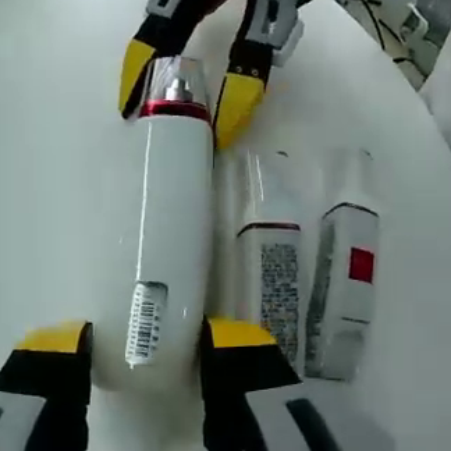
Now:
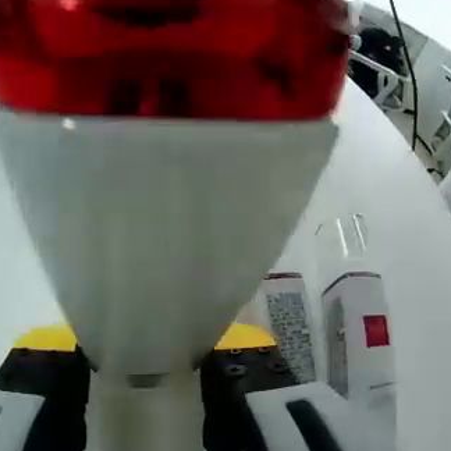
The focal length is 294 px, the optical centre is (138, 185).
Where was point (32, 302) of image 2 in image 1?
[45, 290]
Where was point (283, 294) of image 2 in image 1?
[277, 244]
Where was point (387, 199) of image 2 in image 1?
[367, 113]
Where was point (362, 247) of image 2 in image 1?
[348, 168]
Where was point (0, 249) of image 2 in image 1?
out of view
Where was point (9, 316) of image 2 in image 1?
[28, 310]
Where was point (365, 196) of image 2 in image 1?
[345, 113]
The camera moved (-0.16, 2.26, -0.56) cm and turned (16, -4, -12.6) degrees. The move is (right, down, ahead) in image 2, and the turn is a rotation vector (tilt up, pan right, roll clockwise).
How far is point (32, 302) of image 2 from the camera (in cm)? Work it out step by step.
In image 1: (45, 290)
Lens distortion: too large to triangulate
Depth by eye ~ 12.9 cm
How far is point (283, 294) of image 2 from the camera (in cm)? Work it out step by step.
In image 1: (277, 244)
Lens distortion: too large to triangulate
Depth by eye ~ 10.3 cm
